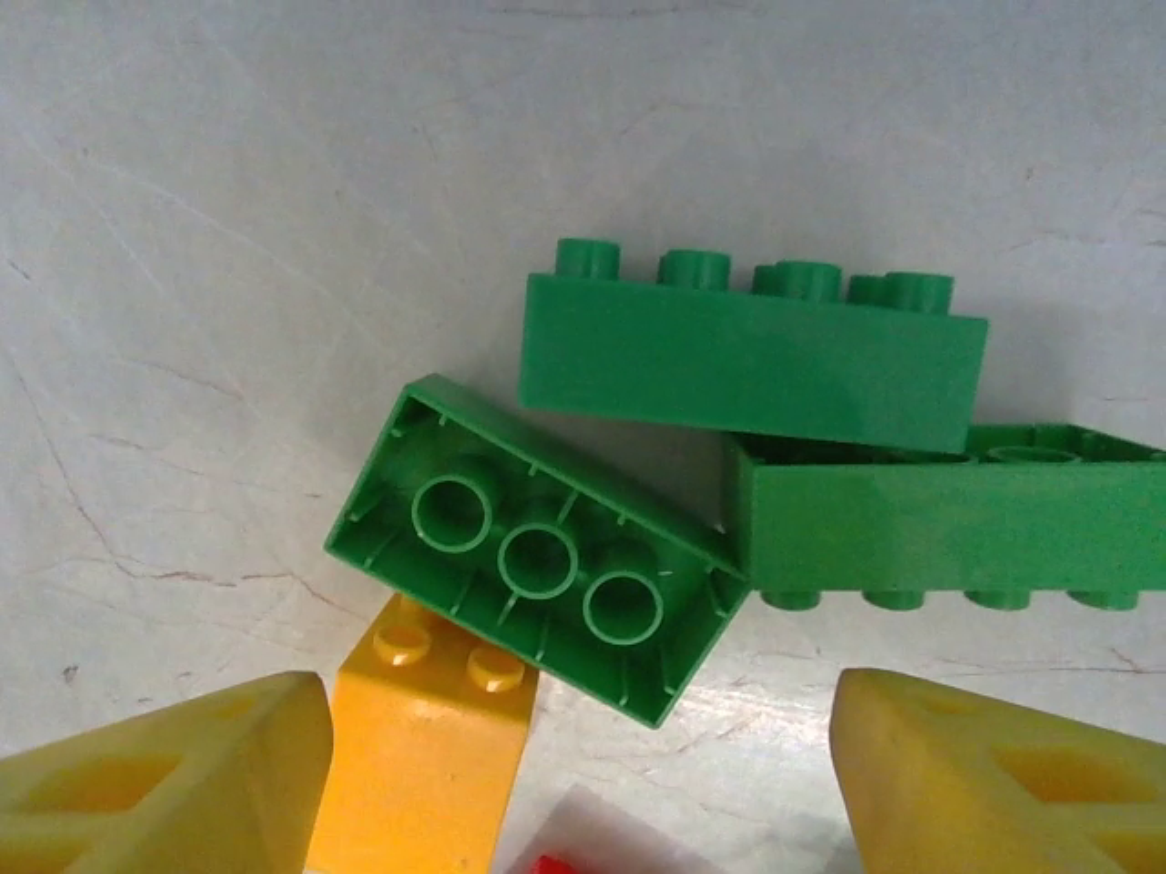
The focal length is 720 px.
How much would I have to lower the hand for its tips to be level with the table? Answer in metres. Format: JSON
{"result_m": 0.048}
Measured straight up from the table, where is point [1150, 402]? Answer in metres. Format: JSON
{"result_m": 0.000}
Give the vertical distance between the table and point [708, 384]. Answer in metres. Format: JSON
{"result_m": 0.031}
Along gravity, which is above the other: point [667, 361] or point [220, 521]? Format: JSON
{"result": "point [667, 361]"}
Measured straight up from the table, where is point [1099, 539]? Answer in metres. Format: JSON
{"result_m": 0.032}
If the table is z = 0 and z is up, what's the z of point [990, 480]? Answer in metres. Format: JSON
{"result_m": 0.032}
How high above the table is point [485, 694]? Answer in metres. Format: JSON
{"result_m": 0.028}
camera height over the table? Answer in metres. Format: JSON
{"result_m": 0.131}
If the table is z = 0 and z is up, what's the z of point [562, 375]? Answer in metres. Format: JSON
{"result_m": 0.030}
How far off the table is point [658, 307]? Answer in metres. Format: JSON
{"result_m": 0.031}
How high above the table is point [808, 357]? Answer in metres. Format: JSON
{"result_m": 0.031}
